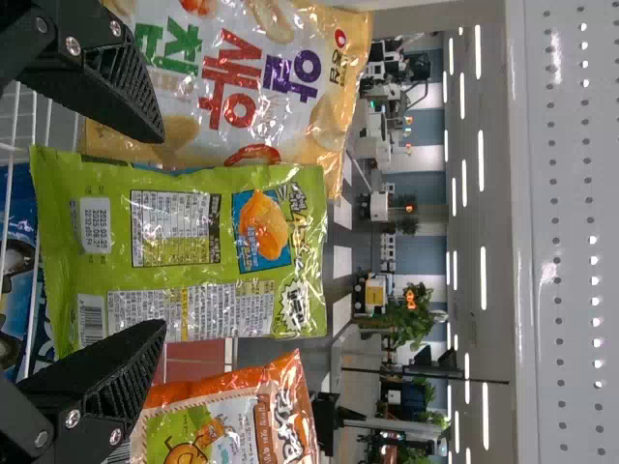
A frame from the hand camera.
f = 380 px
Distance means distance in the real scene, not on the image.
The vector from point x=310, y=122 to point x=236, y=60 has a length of 8.2cm.
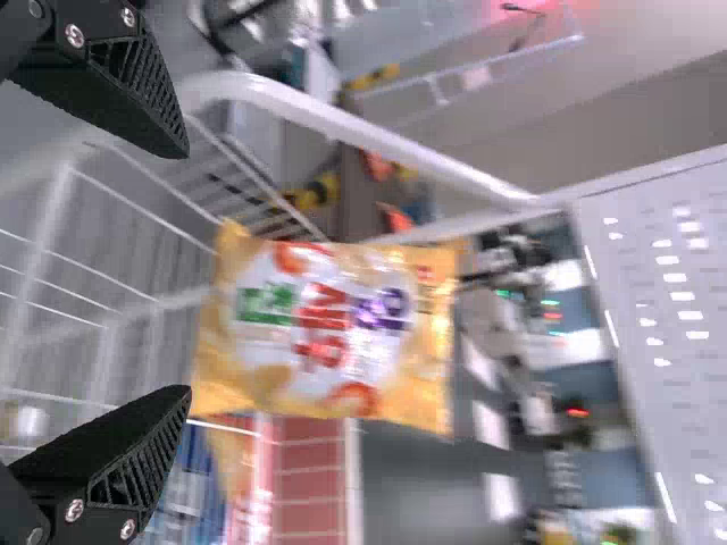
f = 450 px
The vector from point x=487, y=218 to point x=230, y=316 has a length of 26.1cm.
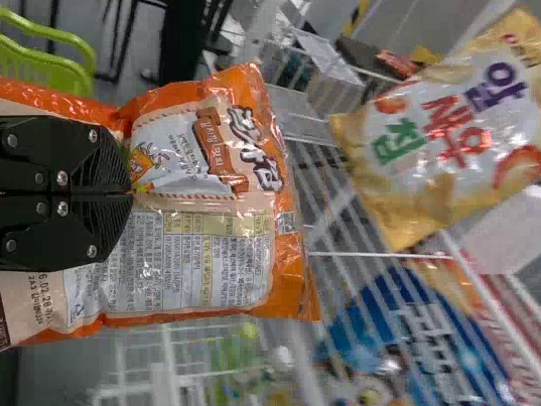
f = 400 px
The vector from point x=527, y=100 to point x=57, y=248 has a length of 41.4cm.
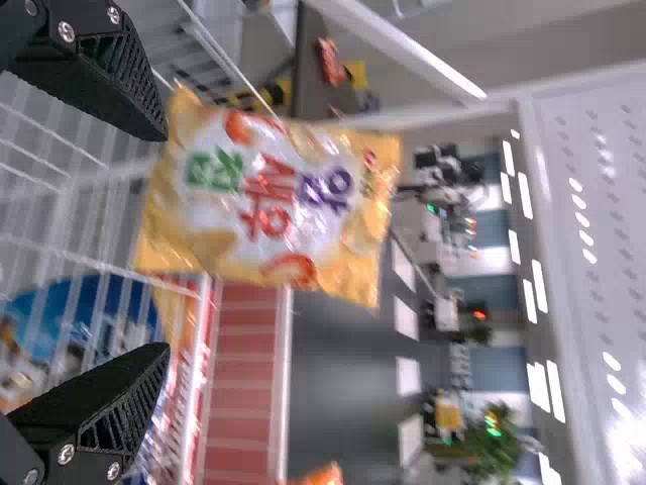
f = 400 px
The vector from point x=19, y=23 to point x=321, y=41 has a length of 148.9cm.
